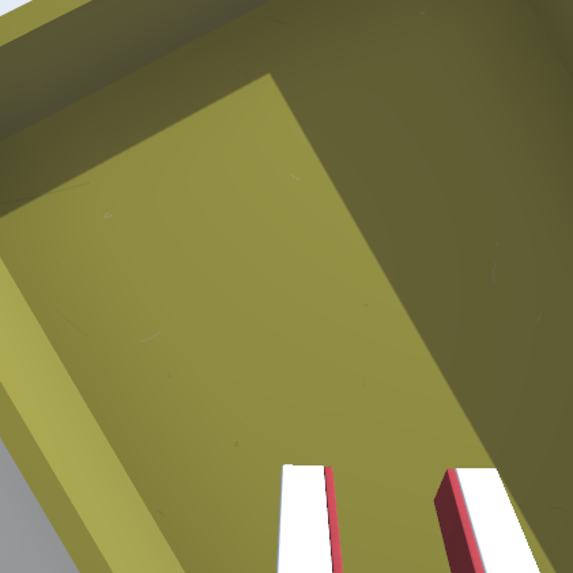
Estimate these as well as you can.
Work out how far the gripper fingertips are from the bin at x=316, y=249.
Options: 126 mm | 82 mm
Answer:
82 mm
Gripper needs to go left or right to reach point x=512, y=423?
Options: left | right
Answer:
right
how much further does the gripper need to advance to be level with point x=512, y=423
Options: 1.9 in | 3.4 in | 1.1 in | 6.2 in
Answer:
1.9 in
